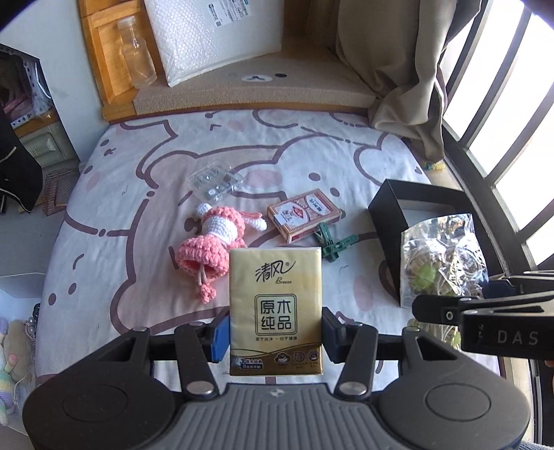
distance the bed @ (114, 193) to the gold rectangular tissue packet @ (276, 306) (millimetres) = 382
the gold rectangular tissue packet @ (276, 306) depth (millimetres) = 134
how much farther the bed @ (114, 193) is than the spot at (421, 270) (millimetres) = 217
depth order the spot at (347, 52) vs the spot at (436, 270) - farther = spot at (347, 52)
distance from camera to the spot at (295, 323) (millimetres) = 133
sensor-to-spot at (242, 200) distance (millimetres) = 378
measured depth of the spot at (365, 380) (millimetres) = 62
